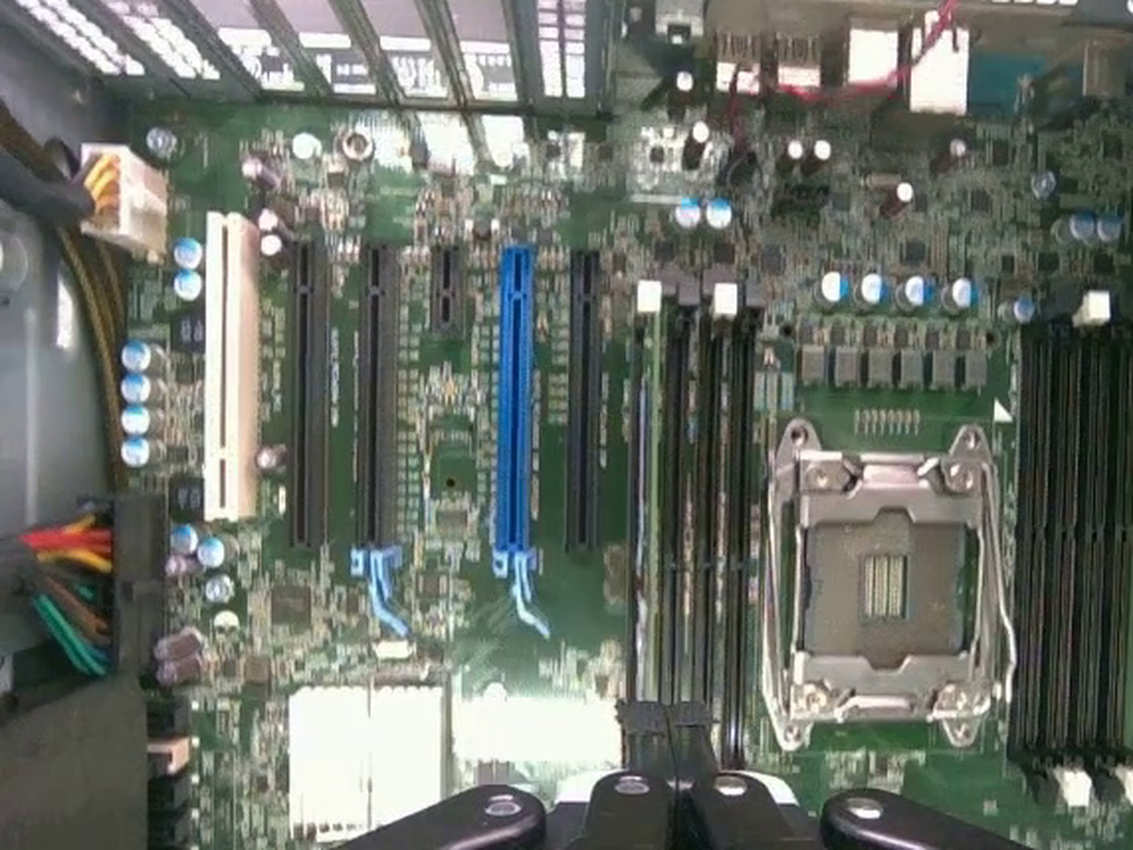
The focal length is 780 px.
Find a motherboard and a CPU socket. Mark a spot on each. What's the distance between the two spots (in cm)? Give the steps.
Motherboard: pixel (733, 405), depth ≈ 24.1 cm
CPU socket: pixel (882, 585), depth ≈ 24.5 cm
Offset across the image ≈ 7.3 cm
Depth offset = 24.5 - 24.1 = 0.4 cm
Straight-line distance = sqrt(offset across the image^2 + depth offset^2) = sqrt(7.3^2 + 0.4^2) = 7.3 cm
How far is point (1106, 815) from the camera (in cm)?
25.5
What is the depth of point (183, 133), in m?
0.23
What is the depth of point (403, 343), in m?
0.23
